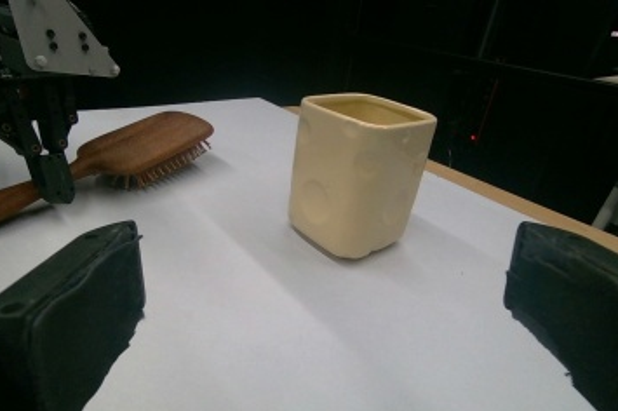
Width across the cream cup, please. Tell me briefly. Somewhere near 4in.
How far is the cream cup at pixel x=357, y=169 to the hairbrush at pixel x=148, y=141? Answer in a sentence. I'd say 9in.
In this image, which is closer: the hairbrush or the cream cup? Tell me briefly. The cream cup, I think.
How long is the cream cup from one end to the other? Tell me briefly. 5in.
